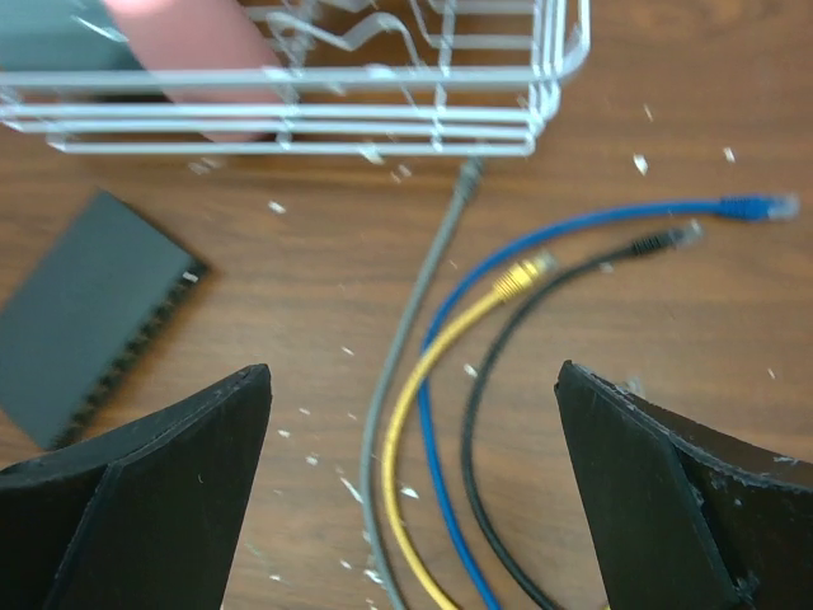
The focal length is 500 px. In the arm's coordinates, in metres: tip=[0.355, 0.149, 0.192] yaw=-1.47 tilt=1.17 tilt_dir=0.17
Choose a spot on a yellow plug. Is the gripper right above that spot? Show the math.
Yellow plug: pixel (524, 273)
Where the gripper would land: (459, 419)
Gap right in the picture ≈ 0.044 m
Gap up in the picture ≈ 0.087 m
Picture right, in the arm's axes = (cos(yaw), sin(yaw)) = (cos(-1.47), sin(-1.47)) = (0.101, -0.995)
Picture up, in the arm's axes = (-sin(yaw), cos(yaw)) = (0.995, 0.101)
Move = gap right × picture right + gap up × picture up = 0.044 × (0.101, -0.995) + 0.087 × (0.995, 0.101) = (0.091, -0.035) m
New position = tip + move = (0.355, 0.149) + (0.091, -0.035) = (0.446, 0.114) m
Length of the move = √(0.091² + (-0.035)²) = 0.097 m
Lined up (within 0.02 m)? 0.097 ≥ 0.02, so no
